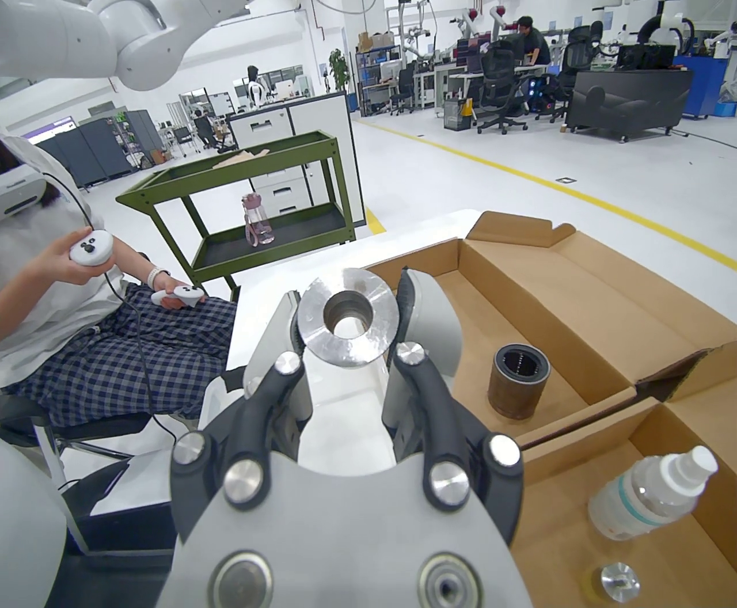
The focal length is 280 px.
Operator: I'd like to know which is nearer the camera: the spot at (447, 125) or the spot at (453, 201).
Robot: spot at (453, 201)
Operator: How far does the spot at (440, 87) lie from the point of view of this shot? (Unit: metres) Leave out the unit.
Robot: 4.65
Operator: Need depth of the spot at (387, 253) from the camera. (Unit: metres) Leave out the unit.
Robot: 0.61
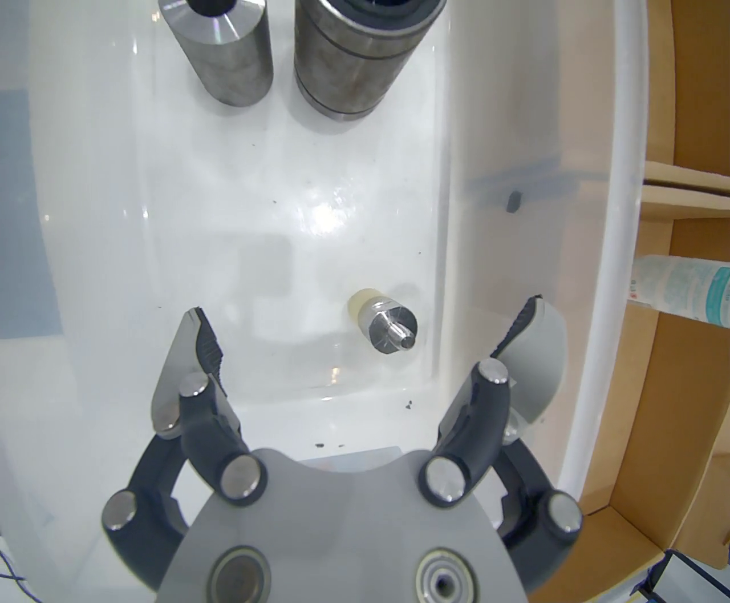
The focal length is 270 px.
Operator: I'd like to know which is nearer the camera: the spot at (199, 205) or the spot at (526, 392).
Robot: spot at (526, 392)
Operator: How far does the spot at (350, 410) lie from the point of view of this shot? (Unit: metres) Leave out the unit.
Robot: 0.19
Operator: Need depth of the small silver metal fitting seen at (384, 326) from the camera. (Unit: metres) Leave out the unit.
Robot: 0.13
